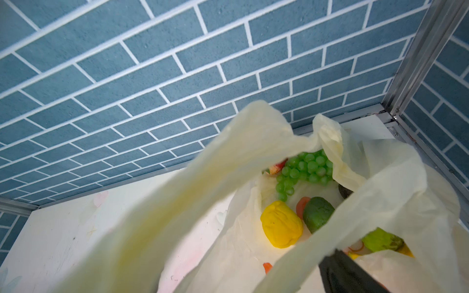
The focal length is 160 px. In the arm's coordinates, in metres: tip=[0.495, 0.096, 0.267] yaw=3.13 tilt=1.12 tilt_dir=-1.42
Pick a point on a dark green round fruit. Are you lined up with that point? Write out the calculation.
Dark green round fruit: at (318, 214)
Where the gripper would land if lowered vertically: (282, 270)
Offset right in the picture ~ 0.076 m
Offset up in the picture ~ 0.072 m
Picture right, in the arm's axes = (cos(yaw), sin(yaw)) = (cos(3.13), sin(3.13)) = (-1.000, 0.012)
Picture up, in the arm's axes = (-sin(yaw), cos(yaw)) = (-0.012, -1.000)
Move = offset right * picture right + offset up * picture up = 0.076 * (-1.000, 0.012) + 0.072 * (-0.012, -1.000) = (-0.077, -0.071) m
New position = tip + move = (0.495, 0.096) + (-0.077, -0.071) = (0.418, 0.025) m
Distance to move = sqrt((-0.077)**2 + (-0.071)**2) = 0.105 m
Lined up (within 0.02 m)? 0.105 >= 0.02, so no
